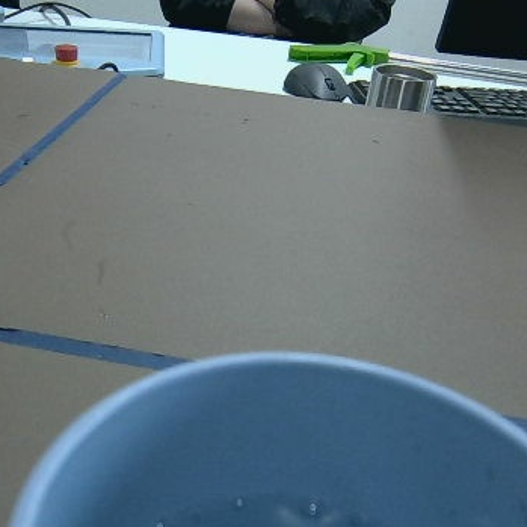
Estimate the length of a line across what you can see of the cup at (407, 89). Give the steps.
Physical span ≈ 5.5 cm
Opposite edges: (370, 83), (431, 93)
Span in the image = √((431 - 370)² + (93 - 83)²) = 62 px
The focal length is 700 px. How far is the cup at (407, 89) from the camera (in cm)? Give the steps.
Depth = focal length · physical span / span in the image = 700 · 5.5 / 62 = 62.1 cm
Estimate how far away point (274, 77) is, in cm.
102.1
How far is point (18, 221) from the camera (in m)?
0.384
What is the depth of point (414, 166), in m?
0.493
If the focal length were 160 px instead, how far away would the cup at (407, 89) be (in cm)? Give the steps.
Depth = focal length · physical span / span in the image = 160 · 5.5 / 62 = 14.2 cm
